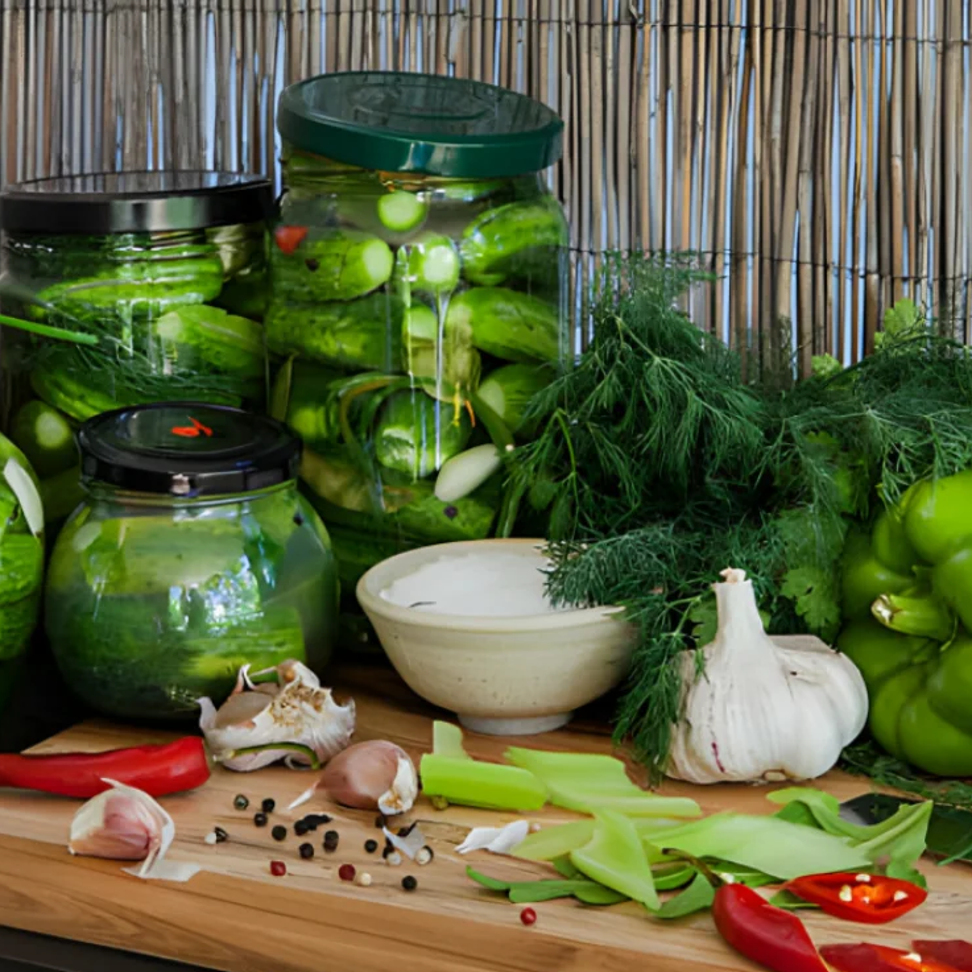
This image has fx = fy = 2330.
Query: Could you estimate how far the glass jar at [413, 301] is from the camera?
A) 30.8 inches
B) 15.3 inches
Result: A
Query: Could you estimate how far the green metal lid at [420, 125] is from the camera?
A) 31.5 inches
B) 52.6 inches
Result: A
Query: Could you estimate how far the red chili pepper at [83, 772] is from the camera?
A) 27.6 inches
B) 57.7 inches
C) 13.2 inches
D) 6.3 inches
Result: A
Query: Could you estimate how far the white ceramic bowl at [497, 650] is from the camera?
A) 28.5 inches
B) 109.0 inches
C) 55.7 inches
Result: A
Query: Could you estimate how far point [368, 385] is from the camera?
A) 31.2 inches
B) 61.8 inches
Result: A
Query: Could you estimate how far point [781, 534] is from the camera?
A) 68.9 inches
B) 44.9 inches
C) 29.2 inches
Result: C
